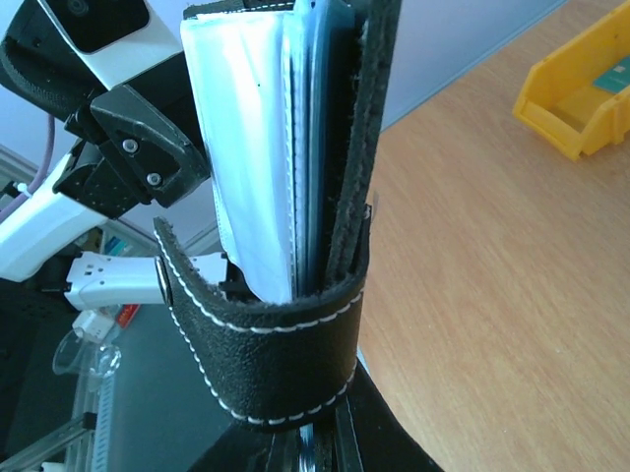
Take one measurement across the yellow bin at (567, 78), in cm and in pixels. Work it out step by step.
Actual size ≈ 13.2 cm
Edges: (563, 45), (624, 132)
Size in the image = √((624 - 563)² + (132 - 45)²) = 106 px
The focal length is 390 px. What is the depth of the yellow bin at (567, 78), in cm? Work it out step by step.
Distance = focal length × actual size / size in the image = 390 × 13.2 / 106 = 48.6 cm
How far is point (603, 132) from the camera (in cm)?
44.4
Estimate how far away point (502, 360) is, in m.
0.42
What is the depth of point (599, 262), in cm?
41.4
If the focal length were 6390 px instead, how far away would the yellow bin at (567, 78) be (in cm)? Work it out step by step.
Distance = focal length × actual size / size in the image = 6390 × 13.2 / 106 = 795.7 cm
